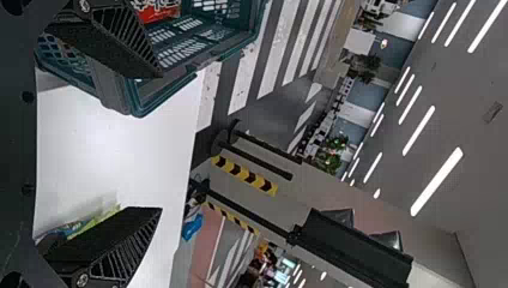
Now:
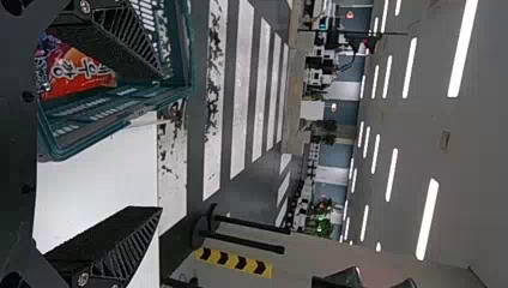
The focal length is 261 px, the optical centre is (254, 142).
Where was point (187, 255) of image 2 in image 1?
[205, 159]
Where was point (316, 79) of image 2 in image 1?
[376, 6]
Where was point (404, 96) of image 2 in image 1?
[470, 50]
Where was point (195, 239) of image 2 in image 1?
[214, 147]
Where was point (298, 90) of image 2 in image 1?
[352, 15]
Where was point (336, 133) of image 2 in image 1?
[375, 72]
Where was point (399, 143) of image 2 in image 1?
[440, 101]
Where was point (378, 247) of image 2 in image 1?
[376, 194]
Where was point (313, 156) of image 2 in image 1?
[343, 91]
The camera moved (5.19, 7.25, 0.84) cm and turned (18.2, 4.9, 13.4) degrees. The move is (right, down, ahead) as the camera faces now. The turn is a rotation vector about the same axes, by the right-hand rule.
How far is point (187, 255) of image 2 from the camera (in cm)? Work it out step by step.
Match in image 1: (205, 159)
Lens distortion: small
With the camera's turn undone = (205, 159) rotated by (-18.2, -4.9, -13.4) degrees = (193, 263)
Disparity in y = 263 − 255 = 8 px, too small to triangulate
Estimated depth ≈ 248.6 cm
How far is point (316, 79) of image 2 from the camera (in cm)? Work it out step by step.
Match in image 1: (376, 6)
Lens distortion: small
With the camera's turn undone = (376, 6) rotated by (-18.2, -4.9, -13.4) degrees = (317, 83)
Disparity in y = 83 − 79 = 4 px, too small to triangulate
Estimated depth ≈ 888.2 cm
